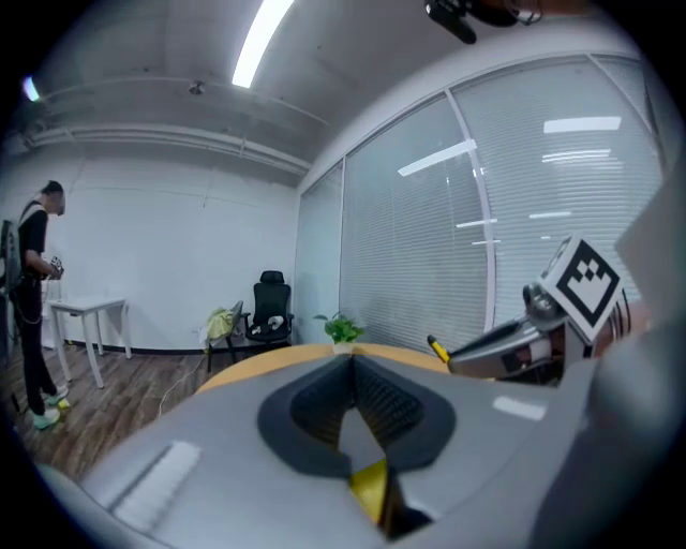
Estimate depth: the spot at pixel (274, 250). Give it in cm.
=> Maybe 229.7 centimeters.
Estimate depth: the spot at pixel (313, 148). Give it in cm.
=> Maybe 214.9 centimeters.
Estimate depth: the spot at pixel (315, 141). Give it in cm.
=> Maybe 211.5 centimeters.
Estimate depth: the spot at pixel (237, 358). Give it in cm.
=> Maybe 169.3 centimeters.
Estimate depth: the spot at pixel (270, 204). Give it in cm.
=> Maybe 224.8 centimeters.
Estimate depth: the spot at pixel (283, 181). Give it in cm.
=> Maybe 236.0 centimeters.
